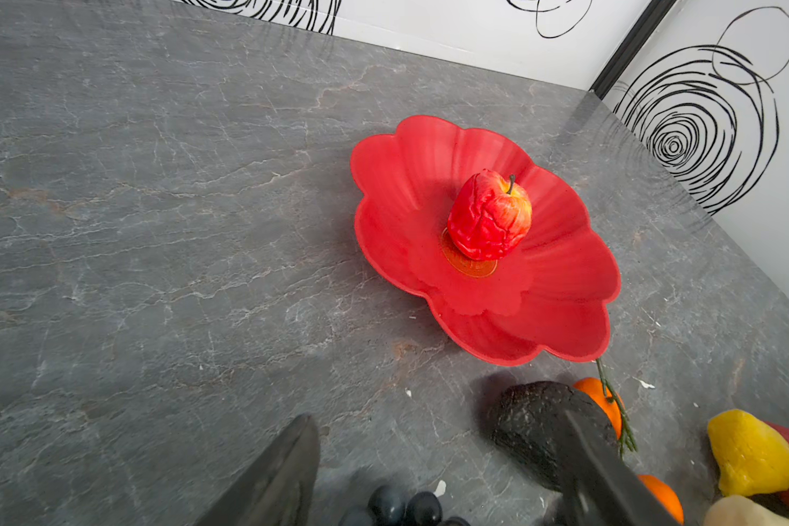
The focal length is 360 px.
Prompt: The fruit bowl @ (530, 306) should sit in the middle of the final image. Adding canvas is not allowed, only trimming: which side, right or left?
Response: left

Prompt: Which side, left or right, should the arm veer to deliberately nudge the fruit bowl @ (530, 306)?
Response: right

